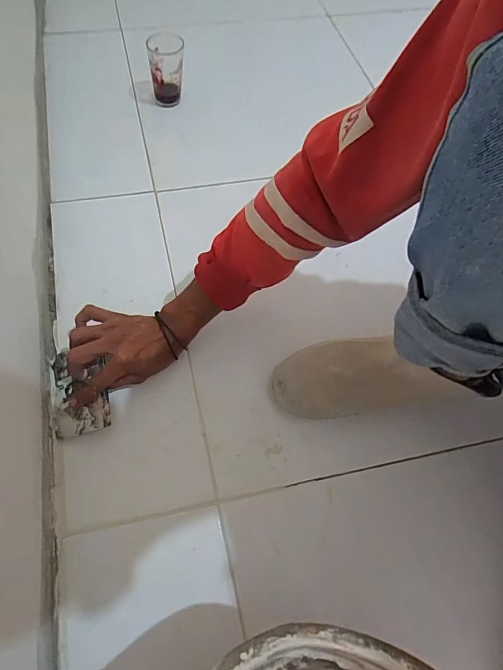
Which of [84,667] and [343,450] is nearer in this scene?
[84,667]

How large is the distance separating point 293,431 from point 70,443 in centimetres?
28.0

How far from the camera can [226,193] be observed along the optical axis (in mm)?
705

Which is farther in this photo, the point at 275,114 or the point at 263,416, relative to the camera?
the point at 275,114

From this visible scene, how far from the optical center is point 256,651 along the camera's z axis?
0.930 feet

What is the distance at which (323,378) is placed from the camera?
0.494m

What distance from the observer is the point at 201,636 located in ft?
1.710

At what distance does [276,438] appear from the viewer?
51.4cm

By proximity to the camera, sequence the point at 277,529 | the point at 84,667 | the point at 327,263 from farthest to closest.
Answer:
1. the point at 327,263
2. the point at 277,529
3. the point at 84,667

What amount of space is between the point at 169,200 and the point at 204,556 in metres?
0.541

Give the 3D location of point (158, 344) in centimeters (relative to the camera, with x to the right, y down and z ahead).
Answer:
(-11.9, 1.3, 48.2)

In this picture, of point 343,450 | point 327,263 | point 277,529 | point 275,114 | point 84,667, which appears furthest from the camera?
point 275,114

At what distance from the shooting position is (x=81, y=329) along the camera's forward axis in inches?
18.00

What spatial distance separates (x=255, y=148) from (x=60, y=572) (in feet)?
4.178

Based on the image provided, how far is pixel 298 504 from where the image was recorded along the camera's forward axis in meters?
0.489

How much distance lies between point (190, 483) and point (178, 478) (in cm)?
1.6

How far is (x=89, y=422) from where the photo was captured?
1.510 ft

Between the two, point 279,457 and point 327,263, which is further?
point 327,263

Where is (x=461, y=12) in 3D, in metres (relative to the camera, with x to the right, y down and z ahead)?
(0.133, -0.209, 0.270)

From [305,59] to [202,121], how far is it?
0.338 m

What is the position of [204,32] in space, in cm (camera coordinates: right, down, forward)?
(-11.9, -73.0, 92.8)

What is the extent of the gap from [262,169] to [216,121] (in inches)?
10.34

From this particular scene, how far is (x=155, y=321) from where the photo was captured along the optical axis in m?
0.507
